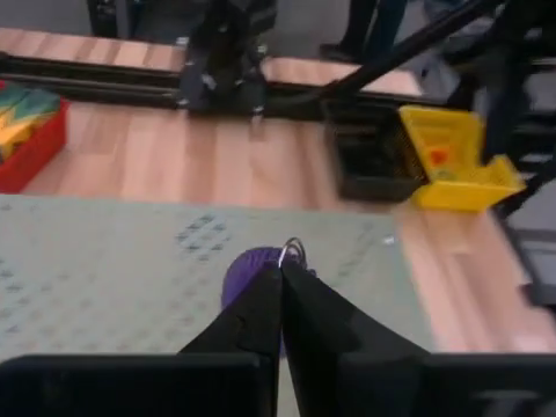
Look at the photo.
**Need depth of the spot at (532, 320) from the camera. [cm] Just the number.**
41.7

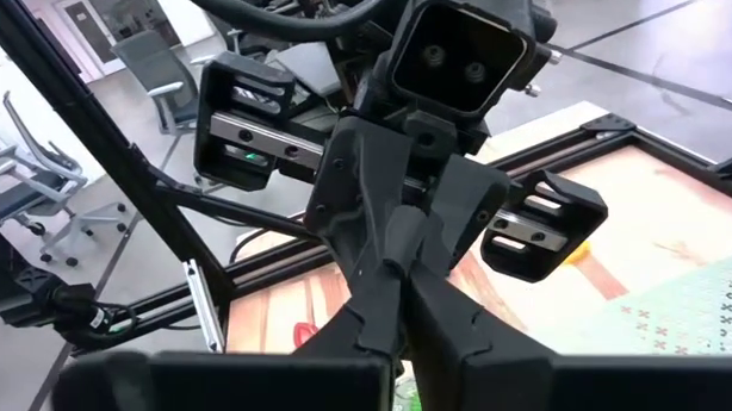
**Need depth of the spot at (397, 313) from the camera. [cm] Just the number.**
7.5

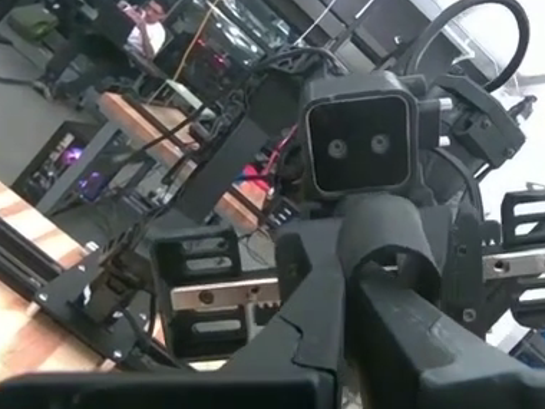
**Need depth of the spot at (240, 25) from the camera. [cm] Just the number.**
355.4

